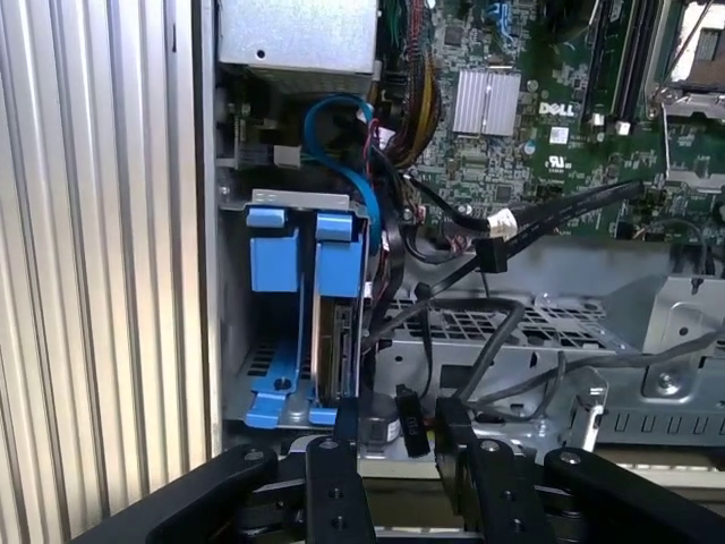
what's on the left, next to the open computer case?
a ridged metal panel

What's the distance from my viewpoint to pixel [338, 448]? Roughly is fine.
about 0.11 m

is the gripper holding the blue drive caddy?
no, the black jaws are open and the caddy isn't between them.

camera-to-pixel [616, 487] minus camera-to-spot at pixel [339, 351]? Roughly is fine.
about -0.13 m

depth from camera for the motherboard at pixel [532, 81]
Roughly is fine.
about 0.32 m

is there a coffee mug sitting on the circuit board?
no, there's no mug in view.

